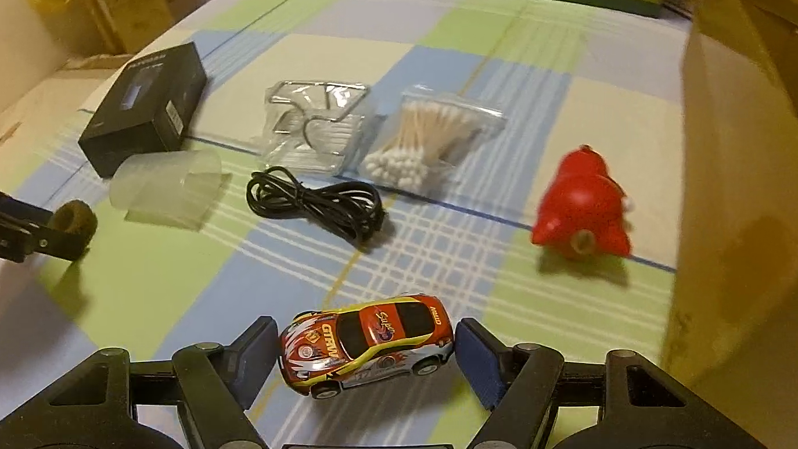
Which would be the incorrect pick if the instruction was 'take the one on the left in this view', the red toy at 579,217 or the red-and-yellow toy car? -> the red toy
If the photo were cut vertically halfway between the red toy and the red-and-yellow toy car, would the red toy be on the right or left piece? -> right
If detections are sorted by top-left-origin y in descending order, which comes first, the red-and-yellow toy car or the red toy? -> the red-and-yellow toy car
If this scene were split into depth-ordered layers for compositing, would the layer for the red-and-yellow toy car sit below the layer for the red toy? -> no
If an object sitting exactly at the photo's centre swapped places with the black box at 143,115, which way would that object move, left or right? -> left
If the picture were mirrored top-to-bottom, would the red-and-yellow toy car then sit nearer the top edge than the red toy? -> yes
